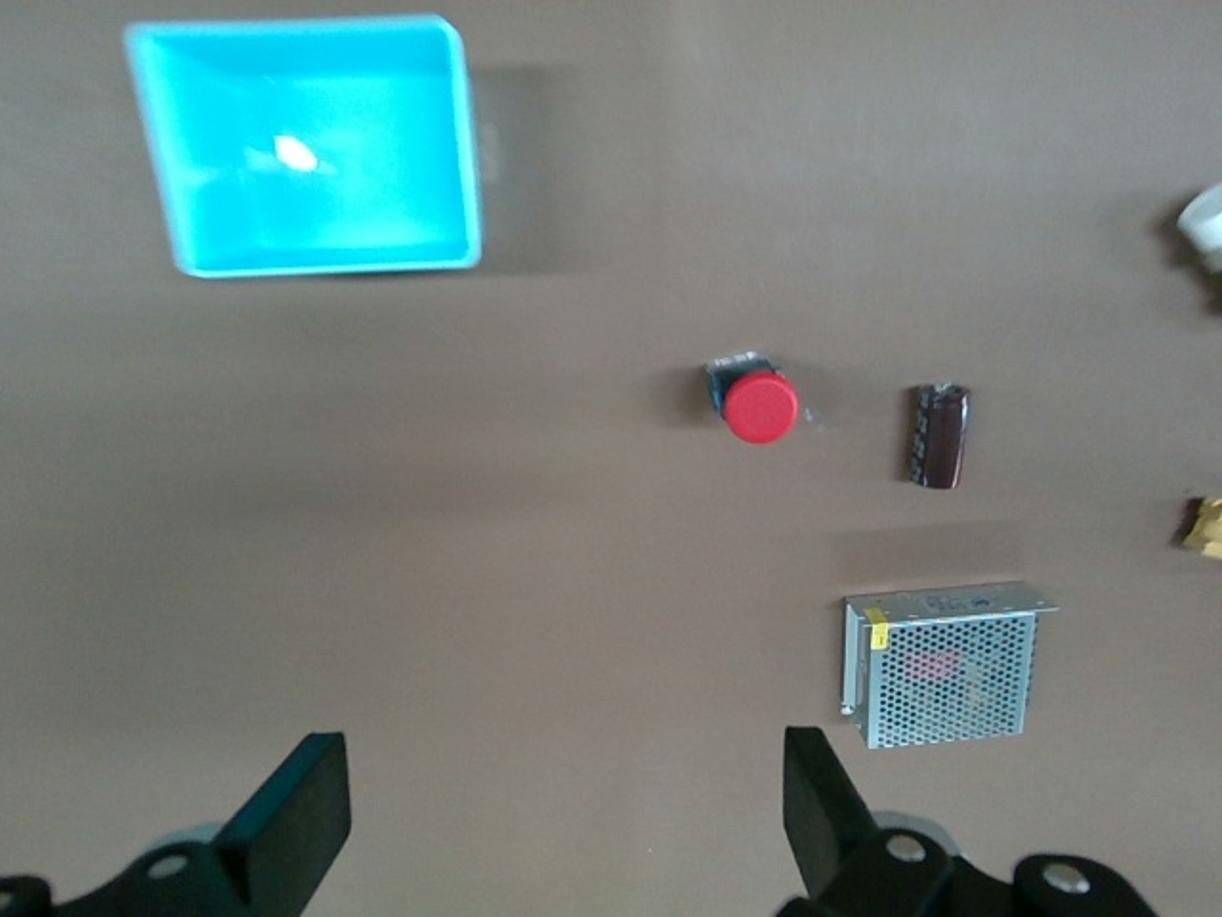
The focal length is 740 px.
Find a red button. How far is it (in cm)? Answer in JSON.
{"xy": [762, 402], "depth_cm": 38.4}
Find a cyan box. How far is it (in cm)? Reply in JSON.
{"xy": [308, 170], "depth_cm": 41.1}
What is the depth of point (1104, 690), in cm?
54.3
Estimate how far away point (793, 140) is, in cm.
41.6
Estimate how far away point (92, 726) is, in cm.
51.7
